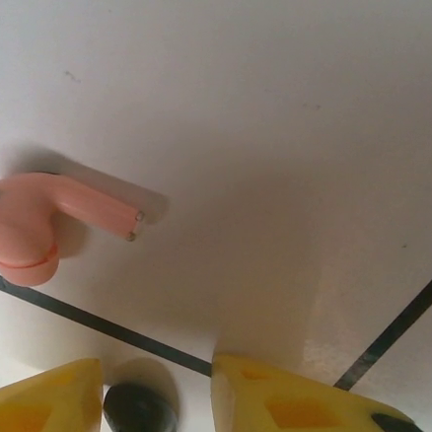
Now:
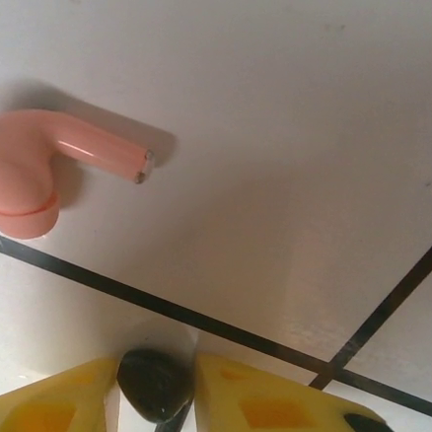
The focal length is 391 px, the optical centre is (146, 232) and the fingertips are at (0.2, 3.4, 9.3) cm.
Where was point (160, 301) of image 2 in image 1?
[153, 342]
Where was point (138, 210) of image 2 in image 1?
[132, 262]
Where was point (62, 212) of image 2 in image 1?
[62, 262]
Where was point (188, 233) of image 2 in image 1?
[179, 283]
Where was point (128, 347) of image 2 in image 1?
[122, 382]
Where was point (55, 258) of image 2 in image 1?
[57, 301]
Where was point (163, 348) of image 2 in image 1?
[151, 385]
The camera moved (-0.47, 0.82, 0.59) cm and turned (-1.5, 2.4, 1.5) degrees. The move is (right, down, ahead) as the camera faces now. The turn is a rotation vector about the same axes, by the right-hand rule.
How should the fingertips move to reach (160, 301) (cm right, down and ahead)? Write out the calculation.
Match in image 1: (153, 342)
Lens distortion: small
With the camera's turn undone = (153, 342) rotated by (1.5, -2.4, -1.5) degrees = (139, 331)
Shift in y = 331 - 301 = 30 px
Pixels from centre = 331 - 232 = 99 px
Depth = (focal length · move down - pixels from centre · move ahead) / shift = (391 · 0.82 - 99 · 0.59) / 30 = (320.62 - 58.41) / 30 = 262.21 / 30 = 8.7 cm
Right of the camera = (x - centre x) · depth / focal length = (160 - 146) · 8.7 / 391 = 0.3 cm
Down from the camera = (y - centre y) · depth / focal length = (301 - 232) · 8.7 / 391 = 1.5 cm
From the fingertips = (right, down, depth) - fingertips = (0.3, 1.5, 8.7) - (0.2, 3.4, 9.3) = (0.1, -1.9, -0.6) cm
Would the fingertips close on that exact spot? no
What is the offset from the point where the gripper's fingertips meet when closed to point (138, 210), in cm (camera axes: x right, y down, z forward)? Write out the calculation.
Match in image 1: (132, 262)
Lens distortion: small
With the camera's turn undone = (132, 262) rotated by (1.5, -2.4, -1.5) degrees = (116, 252)
Shift in y = 252 - 210 = 42 px
Pixels from centre = 252 - 232 = 20 px
Depth = (focal length · move down - pixels from centre · move ahead) / shift = (391 · 0.82 - 20 · 0.59) / 42 = (320.62 - 11.8) / 42 = 308.82 / 42 = 7.4 cm
Right of the camera = (x - centre x) · depth / focal length = (138 - 146) · 7.4 / 391 = -0.2 cm
Down from the camera = (y - centre y) · depth / focal length = (210 - 232) · 7.4 / 391 = -0.4 cm
From the fingertips = (right, down, depth) - fingertips = (-0.2, -0.4, 7.4) - (0.2, 3.4, 9.3) = (-0.4, -3.8, -1.9) cm
Would the fingertips close on that exact spot? no
